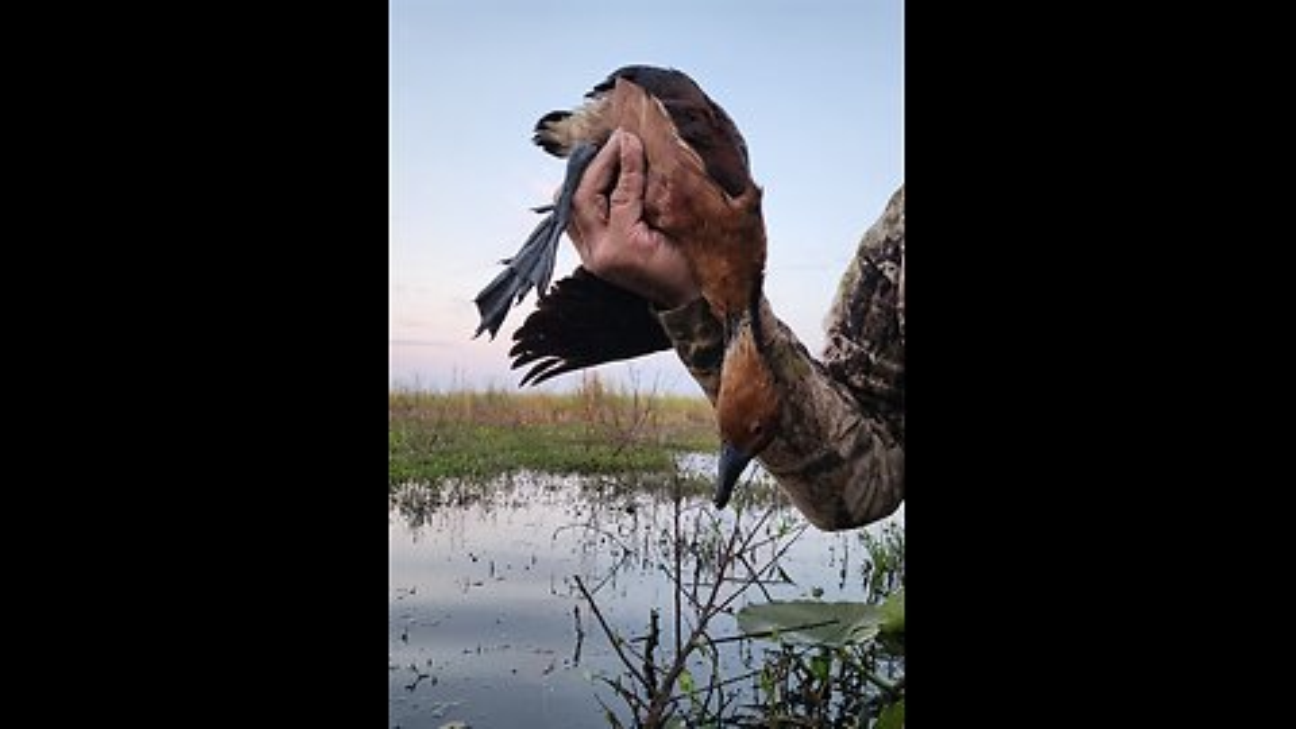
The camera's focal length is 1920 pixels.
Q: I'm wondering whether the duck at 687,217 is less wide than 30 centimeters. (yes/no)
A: Yes.
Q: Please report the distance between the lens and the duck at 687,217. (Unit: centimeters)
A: 131
